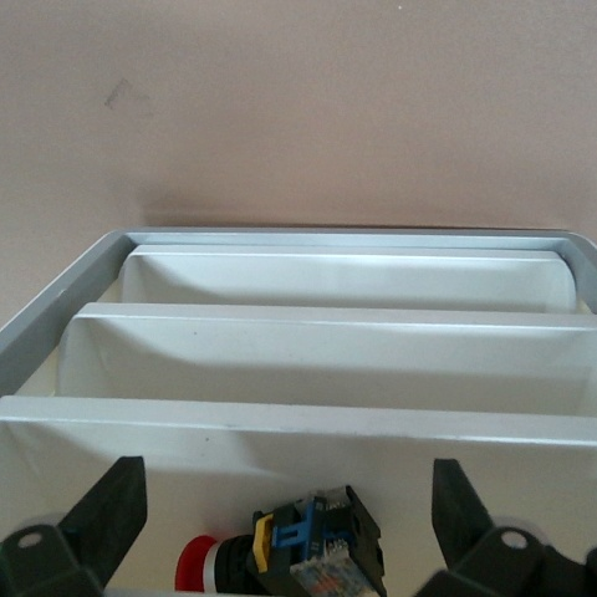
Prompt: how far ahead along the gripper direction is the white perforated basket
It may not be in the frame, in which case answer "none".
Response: none

